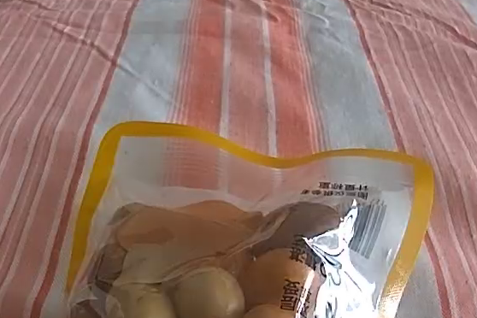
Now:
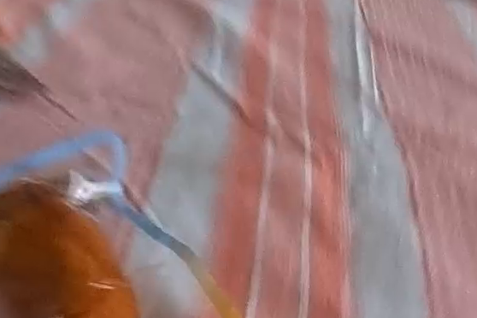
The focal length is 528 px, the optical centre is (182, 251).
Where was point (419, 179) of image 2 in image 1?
[369, 30]
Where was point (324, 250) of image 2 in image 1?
[286, 79]
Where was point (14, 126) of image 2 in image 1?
out of view
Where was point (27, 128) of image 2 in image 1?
[5, 19]
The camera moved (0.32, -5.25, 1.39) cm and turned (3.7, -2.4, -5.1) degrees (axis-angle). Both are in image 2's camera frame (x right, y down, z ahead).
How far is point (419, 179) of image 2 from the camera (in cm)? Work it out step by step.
Same point in image 1: (369, 30)
Lens distortion: too large to triangulate
Estimated depth ≈ 22.1 cm
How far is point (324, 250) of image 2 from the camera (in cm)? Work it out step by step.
Same point in image 1: (286, 79)
Lens distortion: too large to triangulate
Estimated depth ≈ 19.2 cm
